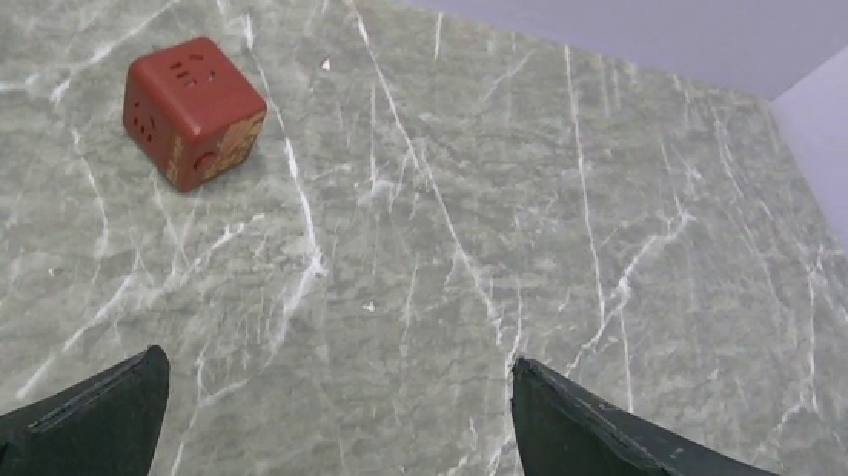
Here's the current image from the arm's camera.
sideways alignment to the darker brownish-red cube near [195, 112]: 84 millimetres left
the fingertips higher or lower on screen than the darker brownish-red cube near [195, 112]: lower
